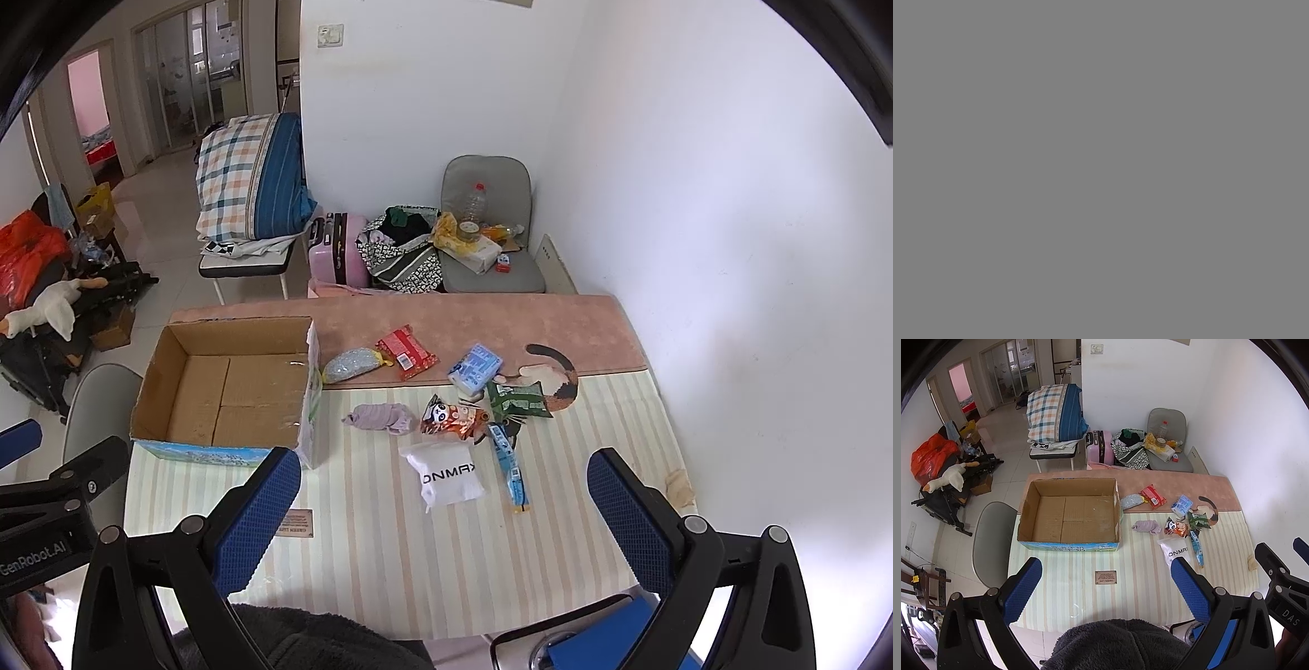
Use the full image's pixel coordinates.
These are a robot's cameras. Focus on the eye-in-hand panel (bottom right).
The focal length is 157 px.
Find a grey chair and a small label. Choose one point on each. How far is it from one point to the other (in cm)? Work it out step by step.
Grey chair: at (990, 539), depth ≈ 41.4 cm
Small label: at (1105, 577), depth ≈ 41.2 cm
Gap across the image ≈ 39.7 cm
Depth gap = 41.4 − 41.2 = 0.2 cm
Total distance = √(gap across the image² + depth gap²) = √(39.7² + 0.2²) = 39.7 cm
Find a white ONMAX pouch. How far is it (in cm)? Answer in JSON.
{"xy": [1175, 553], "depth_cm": 43.7}
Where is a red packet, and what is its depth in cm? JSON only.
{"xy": [1152, 496], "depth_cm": 52.9}
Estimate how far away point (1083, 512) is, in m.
0.50
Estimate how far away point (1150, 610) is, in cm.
36.6
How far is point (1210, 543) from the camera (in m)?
0.46
